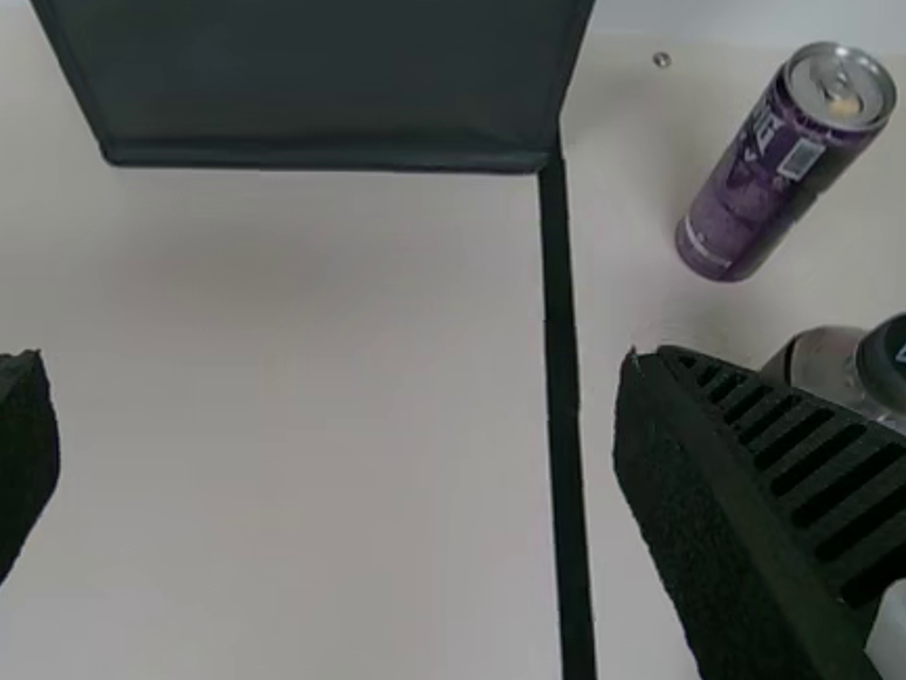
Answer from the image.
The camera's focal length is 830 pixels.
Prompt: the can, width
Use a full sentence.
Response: The width across the can works out to 5.4 centimeters.

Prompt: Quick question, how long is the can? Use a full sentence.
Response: Judging from the image, the can is about 15.7 centimeters long.

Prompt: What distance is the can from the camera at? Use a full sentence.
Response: The distance from the camera to the can is 42.4 centimeters.

